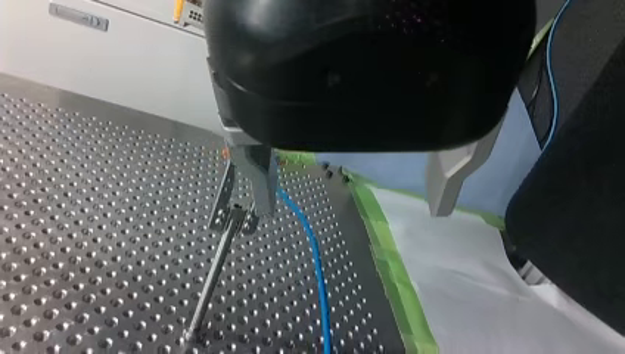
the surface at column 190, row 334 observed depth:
341 millimeters.
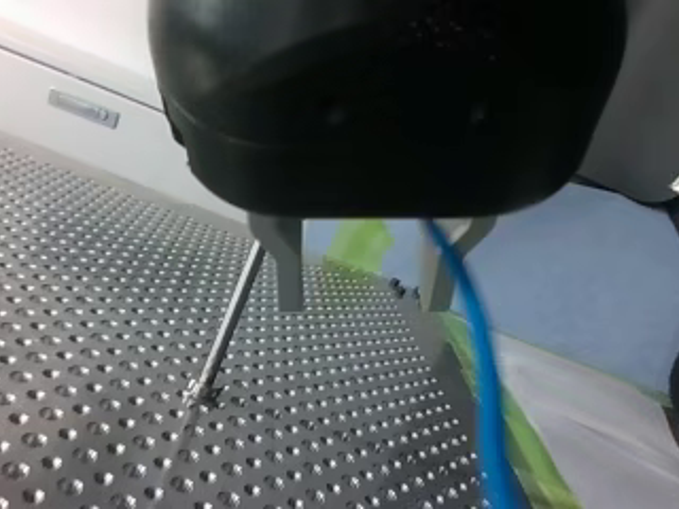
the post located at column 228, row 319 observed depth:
323 millimeters.
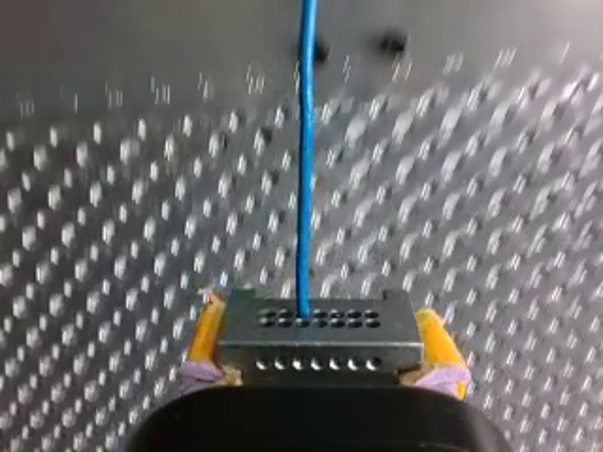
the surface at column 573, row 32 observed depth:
217 millimeters.
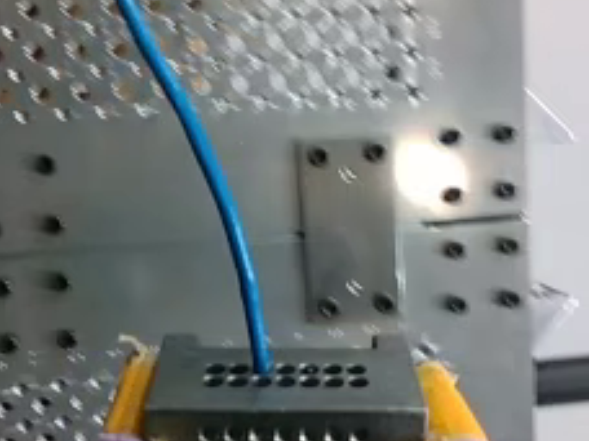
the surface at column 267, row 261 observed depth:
413 millimeters.
